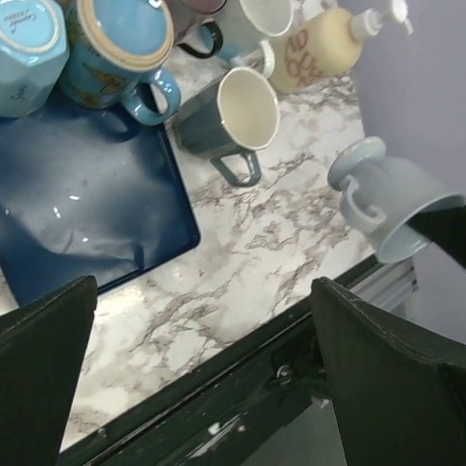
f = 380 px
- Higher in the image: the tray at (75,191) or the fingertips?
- The tray at (75,191) is higher in the image.
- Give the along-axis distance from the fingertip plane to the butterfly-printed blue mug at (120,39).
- The approach-axis offset between the TCP and the butterfly-printed blue mug at (120,39) is 0.236 meters.
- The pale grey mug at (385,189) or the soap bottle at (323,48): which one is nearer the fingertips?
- Comparing distances from the fingertips to the pale grey mug at (385,189) and to the soap bottle at (323,48), the shorter one belongs to the pale grey mug.
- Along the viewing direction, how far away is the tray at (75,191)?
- From the lens, the tray at (75,191) is about 0.392 meters away.
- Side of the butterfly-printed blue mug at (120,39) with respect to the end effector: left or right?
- Relative to the gripper, the butterfly-printed blue mug at (120,39) is on the left.
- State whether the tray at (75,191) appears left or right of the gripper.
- From the hand's current position, the tray at (75,191) is to the left.
